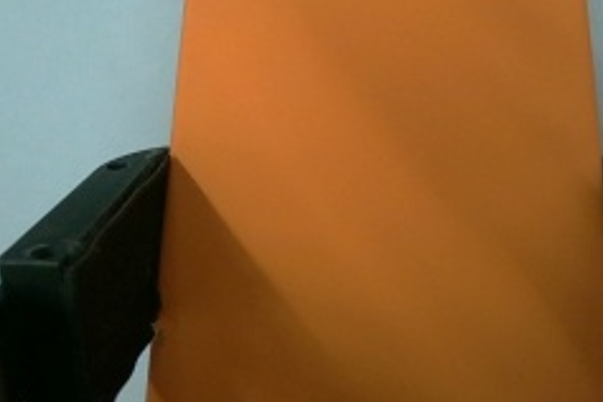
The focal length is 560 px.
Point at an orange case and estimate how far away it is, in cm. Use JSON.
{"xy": [385, 273], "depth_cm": 7.9}
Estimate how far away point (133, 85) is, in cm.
13.9
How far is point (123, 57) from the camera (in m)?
0.142
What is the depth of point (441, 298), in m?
0.078
